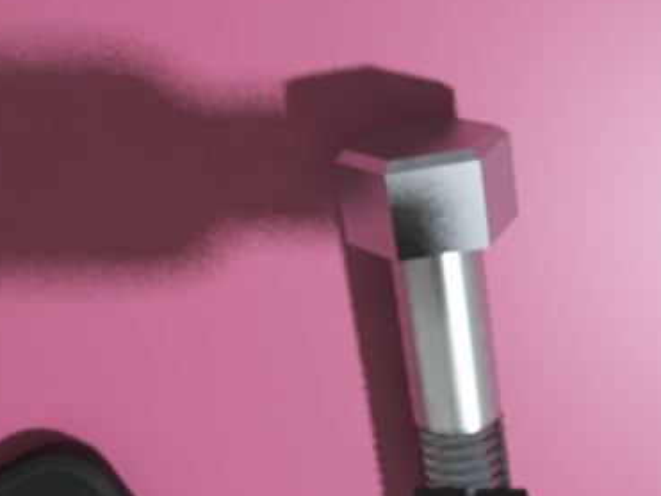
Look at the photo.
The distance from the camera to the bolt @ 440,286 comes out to 175 mm.
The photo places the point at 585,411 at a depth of 207 mm.
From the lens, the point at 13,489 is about 198 mm away.
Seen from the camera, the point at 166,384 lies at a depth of 201 mm.
